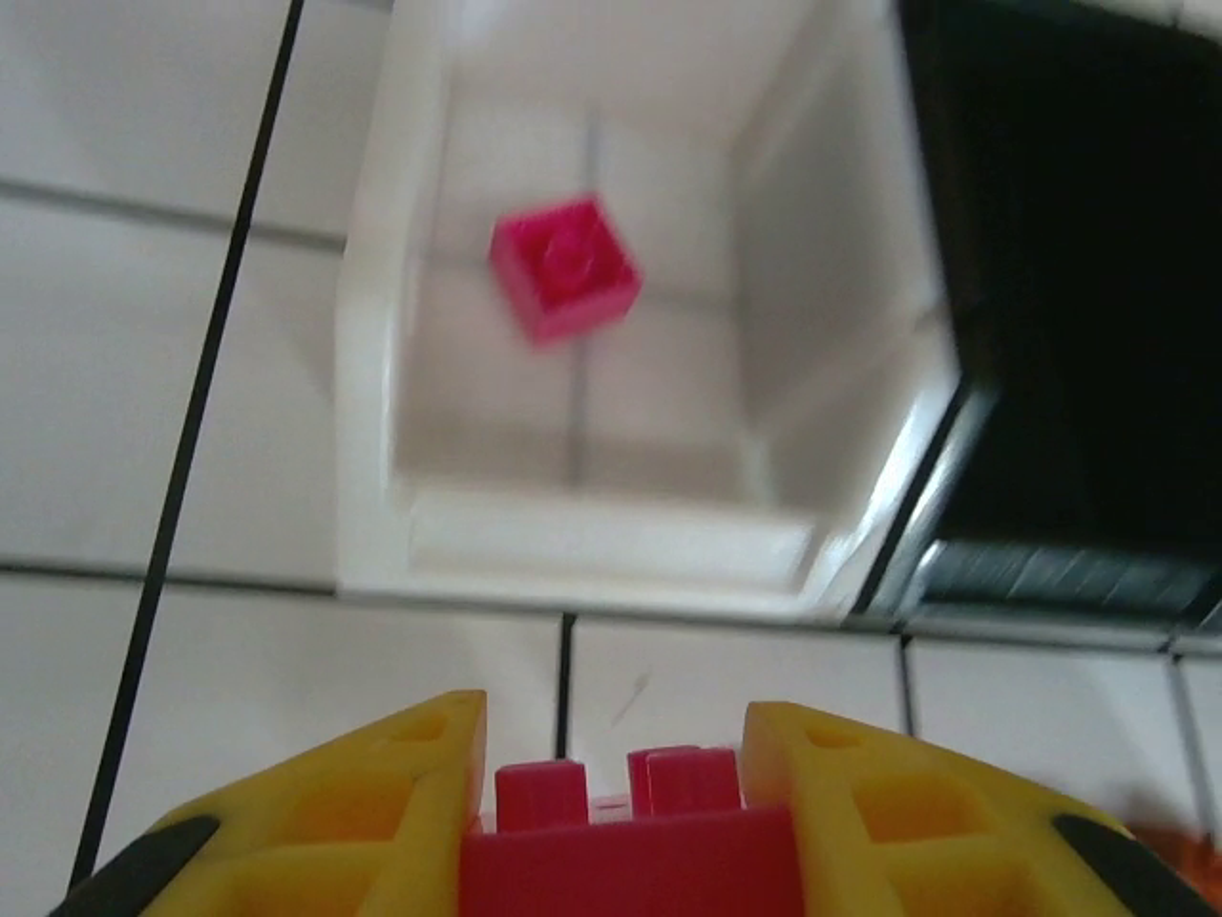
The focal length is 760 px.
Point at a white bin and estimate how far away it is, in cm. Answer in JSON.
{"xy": [707, 457], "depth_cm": 22.2}
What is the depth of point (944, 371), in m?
0.155
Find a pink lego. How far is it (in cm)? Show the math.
Pixel: (569, 281)
Endpoints: (540, 211), (592, 328)
Span in the image = sqrt((592 - 540)**2 + (328 - 211)**2) = 128 px
Real span ~ 3.5 cm
Distance = focal length * real span / span in the image = 760 * 3.5 / 128 = 20.8 cm
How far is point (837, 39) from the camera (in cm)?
20.1
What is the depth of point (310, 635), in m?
0.181
